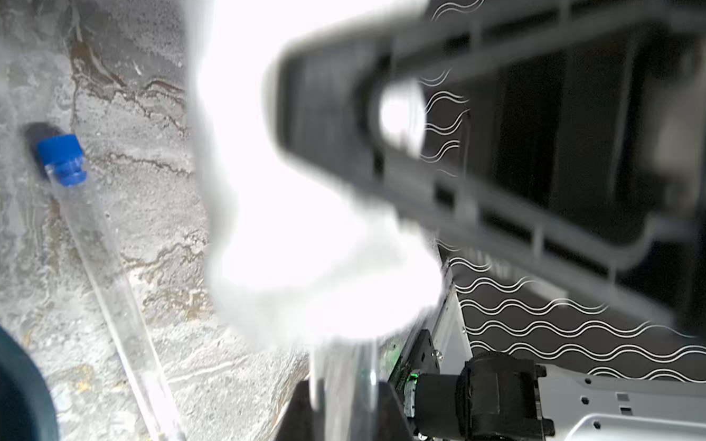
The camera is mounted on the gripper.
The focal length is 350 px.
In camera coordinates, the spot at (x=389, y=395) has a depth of three inches.
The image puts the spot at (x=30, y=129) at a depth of six inches.
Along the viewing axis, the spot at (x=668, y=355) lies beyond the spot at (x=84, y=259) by sixteen inches.
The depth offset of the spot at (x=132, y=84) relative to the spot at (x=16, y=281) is two inches.
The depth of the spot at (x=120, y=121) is seven inches.
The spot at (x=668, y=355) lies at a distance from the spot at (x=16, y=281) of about thirty inches.
